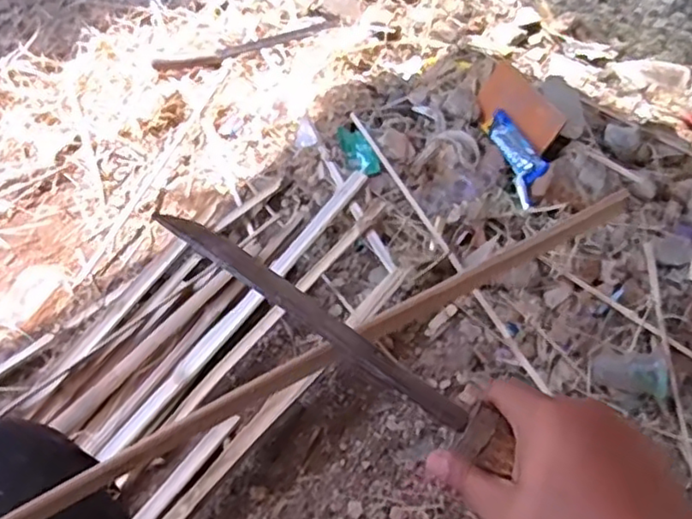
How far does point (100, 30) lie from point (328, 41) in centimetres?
48.7

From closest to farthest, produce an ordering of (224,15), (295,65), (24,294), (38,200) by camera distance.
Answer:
(24,294) → (38,200) → (295,65) → (224,15)

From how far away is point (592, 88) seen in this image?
130.6 centimetres

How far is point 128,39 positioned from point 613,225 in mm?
1012

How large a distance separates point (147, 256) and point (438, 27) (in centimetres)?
80.7

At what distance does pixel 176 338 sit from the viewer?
36.38 inches

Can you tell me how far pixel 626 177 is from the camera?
1091 millimetres

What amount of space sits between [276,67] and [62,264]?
1.839ft

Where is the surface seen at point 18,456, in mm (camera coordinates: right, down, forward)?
(-216, 130, 421)

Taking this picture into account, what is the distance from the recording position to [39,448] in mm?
430

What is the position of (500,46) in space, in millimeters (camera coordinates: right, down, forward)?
(324, -447, 1374)

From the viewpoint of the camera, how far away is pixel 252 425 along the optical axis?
32.79 inches

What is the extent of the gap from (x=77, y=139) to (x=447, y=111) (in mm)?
688

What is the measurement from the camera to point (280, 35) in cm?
134.4

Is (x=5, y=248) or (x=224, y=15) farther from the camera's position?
(x=224, y=15)

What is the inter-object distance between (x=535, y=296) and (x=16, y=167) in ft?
3.083

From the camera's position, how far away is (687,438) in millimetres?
864

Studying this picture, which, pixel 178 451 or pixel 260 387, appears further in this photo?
pixel 178 451

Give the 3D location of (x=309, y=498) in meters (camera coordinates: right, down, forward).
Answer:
(-0.046, 0.301, 0.814)

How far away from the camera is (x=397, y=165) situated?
3.674ft

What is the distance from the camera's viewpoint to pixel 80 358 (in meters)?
0.898

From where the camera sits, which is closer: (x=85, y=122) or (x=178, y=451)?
(x=178, y=451)

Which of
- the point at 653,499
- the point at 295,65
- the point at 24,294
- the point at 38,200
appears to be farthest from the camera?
the point at 295,65
